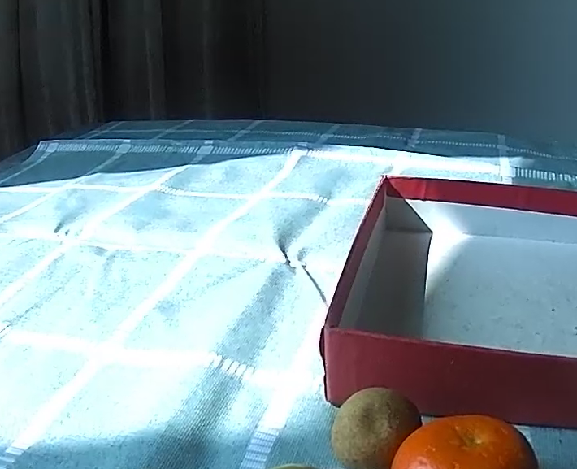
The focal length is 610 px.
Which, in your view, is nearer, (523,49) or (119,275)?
(119,275)

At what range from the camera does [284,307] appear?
291 mm

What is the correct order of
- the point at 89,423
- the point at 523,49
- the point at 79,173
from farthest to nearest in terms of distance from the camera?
1. the point at 523,49
2. the point at 79,173
3. the point at 89,423

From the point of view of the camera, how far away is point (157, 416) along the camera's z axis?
216 millimetres

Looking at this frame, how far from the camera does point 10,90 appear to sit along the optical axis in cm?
86.4

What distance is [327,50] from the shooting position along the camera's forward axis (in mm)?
1299

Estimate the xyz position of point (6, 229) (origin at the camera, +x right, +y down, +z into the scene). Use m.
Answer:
(-0.203, -0.010, 0.403)

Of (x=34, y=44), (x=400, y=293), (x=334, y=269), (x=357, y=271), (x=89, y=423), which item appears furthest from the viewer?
(x=34, y=44)

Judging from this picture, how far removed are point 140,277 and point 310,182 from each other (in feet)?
0.58

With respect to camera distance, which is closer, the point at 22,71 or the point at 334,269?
the point at 334,269

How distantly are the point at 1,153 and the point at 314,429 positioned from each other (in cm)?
85.1

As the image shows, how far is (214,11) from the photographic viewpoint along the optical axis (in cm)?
123.1

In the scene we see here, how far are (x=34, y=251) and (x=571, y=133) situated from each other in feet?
3.42

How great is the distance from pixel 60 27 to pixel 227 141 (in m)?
0.48

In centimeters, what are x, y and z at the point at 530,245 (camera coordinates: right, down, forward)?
(14.5, 0.4, 34.8)

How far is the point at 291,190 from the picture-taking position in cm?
44.5

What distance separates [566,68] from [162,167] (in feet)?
2.87

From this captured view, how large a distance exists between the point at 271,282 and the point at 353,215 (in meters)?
0.11

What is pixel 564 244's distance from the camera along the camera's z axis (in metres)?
0.35

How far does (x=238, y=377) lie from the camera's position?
239 mm

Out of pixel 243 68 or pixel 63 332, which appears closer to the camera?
pixel 63 332

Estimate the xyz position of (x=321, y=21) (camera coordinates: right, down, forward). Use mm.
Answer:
(61, -472, 1283)

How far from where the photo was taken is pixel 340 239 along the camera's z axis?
36.2 centimetres
